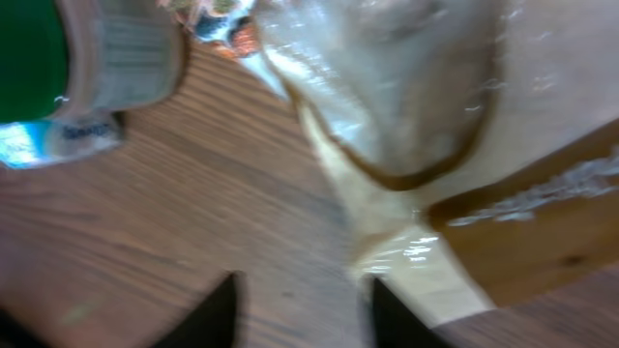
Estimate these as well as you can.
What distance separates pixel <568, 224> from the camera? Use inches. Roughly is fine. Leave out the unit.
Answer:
5
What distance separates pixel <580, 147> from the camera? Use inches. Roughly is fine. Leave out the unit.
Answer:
4
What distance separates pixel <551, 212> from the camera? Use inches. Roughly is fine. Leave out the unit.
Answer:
5
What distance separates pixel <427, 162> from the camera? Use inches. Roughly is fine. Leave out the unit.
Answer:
5
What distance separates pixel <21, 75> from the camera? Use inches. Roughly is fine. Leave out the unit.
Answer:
4
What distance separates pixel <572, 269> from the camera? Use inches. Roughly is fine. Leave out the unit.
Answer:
5
